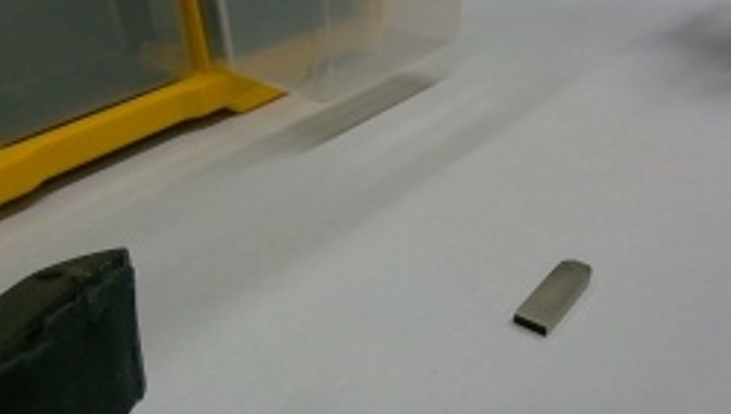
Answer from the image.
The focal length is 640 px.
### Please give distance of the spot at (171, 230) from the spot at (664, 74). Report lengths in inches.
12 in.

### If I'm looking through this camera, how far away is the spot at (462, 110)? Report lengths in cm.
35 cm.

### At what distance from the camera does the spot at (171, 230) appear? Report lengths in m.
0.27 m.

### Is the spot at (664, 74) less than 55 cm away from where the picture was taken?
Yes.

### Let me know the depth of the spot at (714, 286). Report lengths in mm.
214 mm.

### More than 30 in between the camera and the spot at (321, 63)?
No.

